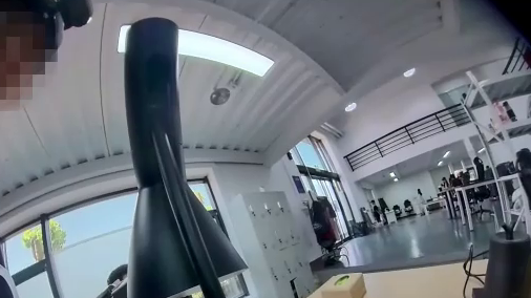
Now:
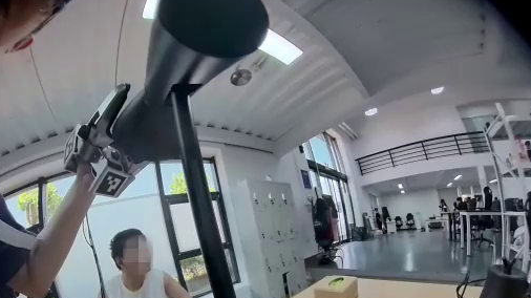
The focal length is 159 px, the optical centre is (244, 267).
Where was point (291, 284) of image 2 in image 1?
[300, 290]
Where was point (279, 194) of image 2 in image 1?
[275, 203]
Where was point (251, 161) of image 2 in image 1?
[243, 175]
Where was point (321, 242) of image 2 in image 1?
[324, 244]
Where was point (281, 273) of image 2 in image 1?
[288, 280]
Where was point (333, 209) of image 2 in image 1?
[330, 209]
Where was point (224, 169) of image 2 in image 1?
[217, 187]
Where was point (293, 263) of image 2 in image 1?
[299, 269]
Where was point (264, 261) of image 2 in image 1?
[270, 271]
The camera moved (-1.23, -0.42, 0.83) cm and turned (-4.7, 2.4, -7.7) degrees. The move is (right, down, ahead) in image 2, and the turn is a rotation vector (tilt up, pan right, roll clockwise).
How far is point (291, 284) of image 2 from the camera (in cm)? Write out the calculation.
In image 1: (300, 290)
Lens distortion: small
Corrected for the turn = (300, 290) rotated by (4.7, -2.4, 7.7) degrees = (289, 283)
Parallax in x = 289 - 291 = -2 px, too small to triangulate
Depth by eye ~ 230.8 cm
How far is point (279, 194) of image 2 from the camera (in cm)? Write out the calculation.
In image 1: (275, 203)
Lens distortion: small
Corrected for the turn = (275, 203) rotated by (4.7, -2.4, 7.7) degrees = (279, 192)
Parallax in y = 192 - 194 = -2 px, too small to triangulate
Depth by eye ~ 216.1 cm
